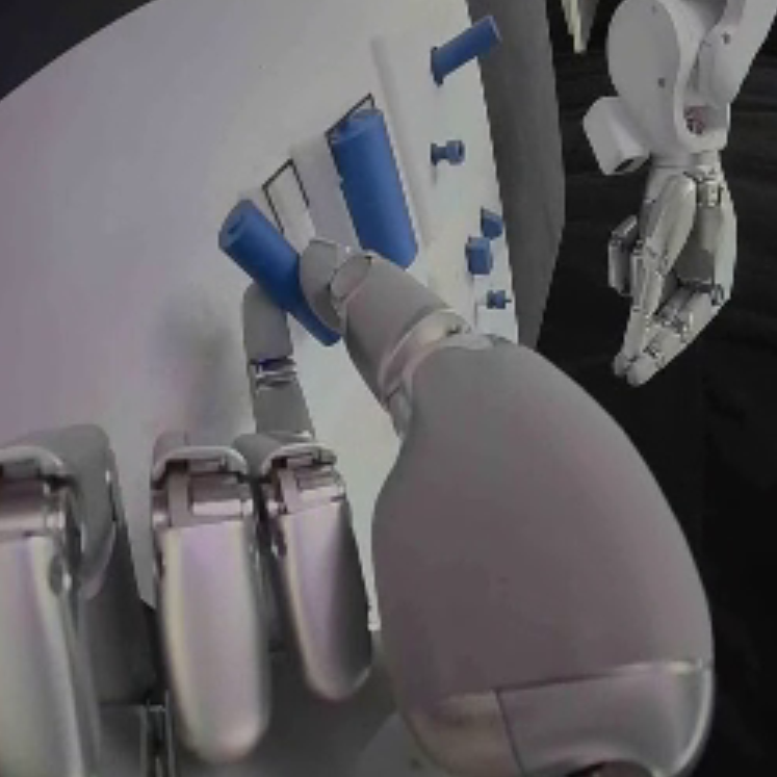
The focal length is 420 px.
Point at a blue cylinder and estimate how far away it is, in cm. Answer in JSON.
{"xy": [360, 148], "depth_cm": 15.8}
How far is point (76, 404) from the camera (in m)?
0.105
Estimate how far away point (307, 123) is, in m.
0.168
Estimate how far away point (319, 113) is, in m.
0.174
